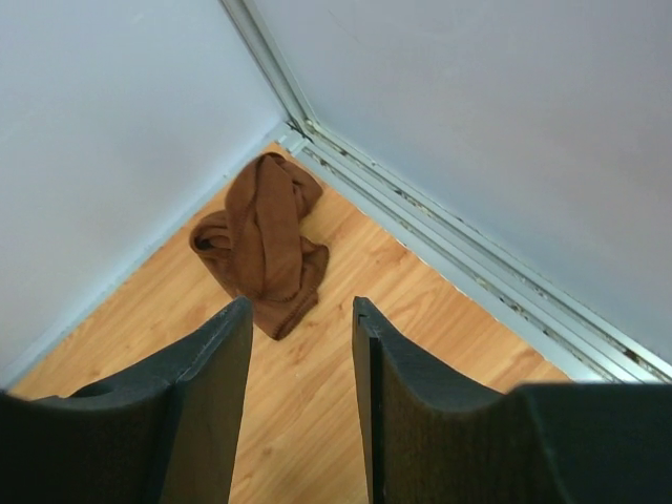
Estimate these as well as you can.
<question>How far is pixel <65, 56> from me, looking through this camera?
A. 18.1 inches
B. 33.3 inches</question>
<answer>A</answer>
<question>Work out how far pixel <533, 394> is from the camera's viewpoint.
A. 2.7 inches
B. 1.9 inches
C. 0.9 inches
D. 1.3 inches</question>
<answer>D</answer>
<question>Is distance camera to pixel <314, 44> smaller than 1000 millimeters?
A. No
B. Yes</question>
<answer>B</answer>
